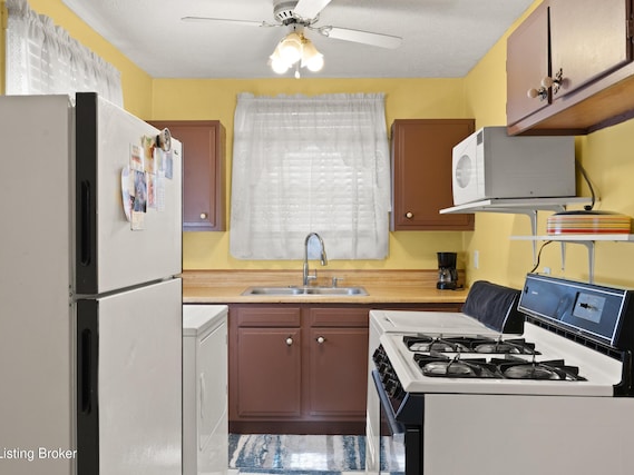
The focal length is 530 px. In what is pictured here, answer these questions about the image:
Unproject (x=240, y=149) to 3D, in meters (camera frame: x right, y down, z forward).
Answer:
(-0.56, -0.64, 3.84)

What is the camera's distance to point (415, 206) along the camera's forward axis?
142 inches

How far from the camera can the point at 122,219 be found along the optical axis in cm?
133

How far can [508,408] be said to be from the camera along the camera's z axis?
146 cm

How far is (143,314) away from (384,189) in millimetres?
2592

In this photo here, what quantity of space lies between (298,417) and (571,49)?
2.59 m

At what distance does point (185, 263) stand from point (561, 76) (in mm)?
2991

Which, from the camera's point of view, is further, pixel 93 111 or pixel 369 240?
pixel 369 240

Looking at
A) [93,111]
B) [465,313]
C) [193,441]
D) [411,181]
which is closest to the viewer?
[93,111]

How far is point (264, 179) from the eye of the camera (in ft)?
12.7

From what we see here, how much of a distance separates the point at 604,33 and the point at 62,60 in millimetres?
2299

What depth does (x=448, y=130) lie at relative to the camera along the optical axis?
3573 millimetres

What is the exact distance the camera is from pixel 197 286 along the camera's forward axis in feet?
12.8

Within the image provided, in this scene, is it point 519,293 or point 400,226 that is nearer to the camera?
point 519,293

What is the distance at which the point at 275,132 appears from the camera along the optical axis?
12.6 ft

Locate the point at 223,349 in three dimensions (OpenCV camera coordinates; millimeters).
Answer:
(-448, 538, 2529)

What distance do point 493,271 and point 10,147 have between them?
273 centimetres

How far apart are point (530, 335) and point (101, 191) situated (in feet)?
5.49

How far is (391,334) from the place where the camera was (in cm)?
231

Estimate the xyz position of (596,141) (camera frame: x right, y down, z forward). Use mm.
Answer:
(1070, -367, 2051)

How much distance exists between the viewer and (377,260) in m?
3.93

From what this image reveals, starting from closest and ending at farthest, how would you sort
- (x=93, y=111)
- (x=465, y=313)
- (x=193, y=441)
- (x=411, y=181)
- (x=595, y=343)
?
(x=93, y=111), (x=595, y=343), (x=193, y=441), (x=465, y=313), (x=411, y=181)

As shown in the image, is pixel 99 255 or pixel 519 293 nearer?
pixel 99 255
